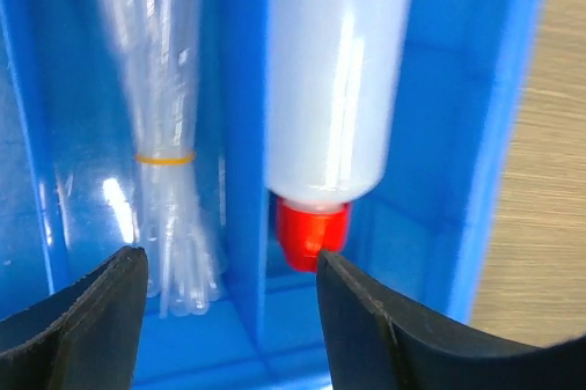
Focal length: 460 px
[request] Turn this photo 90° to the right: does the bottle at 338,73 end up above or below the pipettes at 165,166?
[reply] below
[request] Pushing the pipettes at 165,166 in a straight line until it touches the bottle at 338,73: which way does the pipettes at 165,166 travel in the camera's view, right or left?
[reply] right
